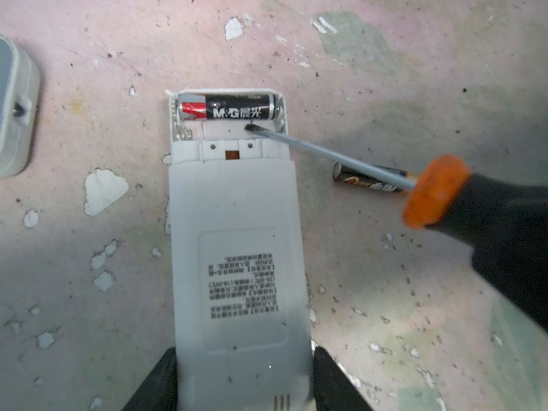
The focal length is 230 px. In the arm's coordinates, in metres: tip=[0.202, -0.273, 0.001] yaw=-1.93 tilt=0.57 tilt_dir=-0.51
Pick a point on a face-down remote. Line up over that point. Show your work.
Face-down remote: at (237, 249)
Spot straight below the gripper: (242, 358)
Gap right in the image ~ -0.002 m
Gap up in the image ~ 0.041 m
Image right, in the arm's axes = (cos(yaw), sin(yaw)) = (cos(-1.93), sin(-1.93)) = (-0.352, -0.936)
Image up, in the arm's axes = (-sin(yaw), cos(yaw)) = (0.936, -0.352)
Move = gap right * image right + gap up * image up = -0.002 * (-0.352, -0.936) + 0.041 * (0.936, -0.352) = (0.039, -0.013) m
Goal = tip + move = (0.202, -0.273) + (0.039, -0.013) = (0.241, -0.286) m
Distance to move = sqrt(0.039**2 + (-0.013)**2) = 0.041 m
Already lined up (within 0.02 m)? 0.041 >= 0.02, so no
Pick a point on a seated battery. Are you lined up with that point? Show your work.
Seated battery: at (230, 108)
Spot straight below the gripper: (242, 358)
Gap right in the image ~ -0.005 m
Gap up in the image ~ 0.101 m
Image right, in the arm's axes = (cos(yaw), sin(yaw)) = (cos(-1.93), sin(-1.93)) = (-0.352, -0.936)
Image up, in the arm's axes = (-sin(yaw), cos(yaw)) = (0.936, -0.352)
Move = gap right * image right + gap up * image up = -0.005 * (-0.352, -0.936) + 0.101 * (0.936, -0.352) = (0.096, -0.031) m
Goal = tip + move = (0.202, -0.273) + (0.096, -0.031) = (0.298, -0.304) m
Distance to move = sqrt(0.096**2 + (-0.031)**2) = 0.101 m
Lined up (within 0.02 m)? 0.101 >= 0.02, so no
